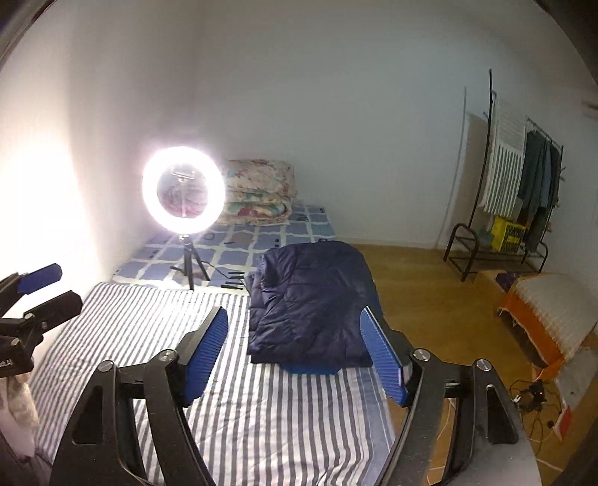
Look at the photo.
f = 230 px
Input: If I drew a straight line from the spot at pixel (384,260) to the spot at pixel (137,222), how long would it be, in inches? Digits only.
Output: 63.0
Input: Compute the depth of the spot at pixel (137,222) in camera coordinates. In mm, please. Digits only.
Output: 940
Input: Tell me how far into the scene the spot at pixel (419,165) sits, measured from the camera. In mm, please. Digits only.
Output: 1529
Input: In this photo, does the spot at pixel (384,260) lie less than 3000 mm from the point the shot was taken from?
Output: yes
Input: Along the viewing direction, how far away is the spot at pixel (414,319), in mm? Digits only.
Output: 1071
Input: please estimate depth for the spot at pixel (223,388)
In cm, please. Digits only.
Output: 40.4
